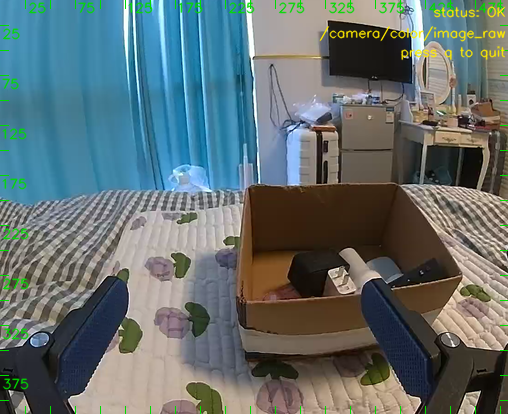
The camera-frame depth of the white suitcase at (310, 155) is 1.8 metres.
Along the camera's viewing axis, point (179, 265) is 0.4 metres out.
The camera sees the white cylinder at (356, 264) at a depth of 0.3 metres.
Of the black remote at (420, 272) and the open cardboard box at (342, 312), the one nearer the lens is the open cardboard box.
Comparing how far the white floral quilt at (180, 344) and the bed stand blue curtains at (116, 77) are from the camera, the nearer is the white floral quilt.
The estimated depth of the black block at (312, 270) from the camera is 0.3 metres.
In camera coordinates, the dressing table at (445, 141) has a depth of 1.7 metres.
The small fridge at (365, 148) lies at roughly 1.8 metres from the camera.
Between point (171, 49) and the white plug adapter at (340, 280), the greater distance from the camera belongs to point (171, 49).
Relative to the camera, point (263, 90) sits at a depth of 2.0 metres.
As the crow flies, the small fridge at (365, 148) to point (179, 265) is 1.7 metres.
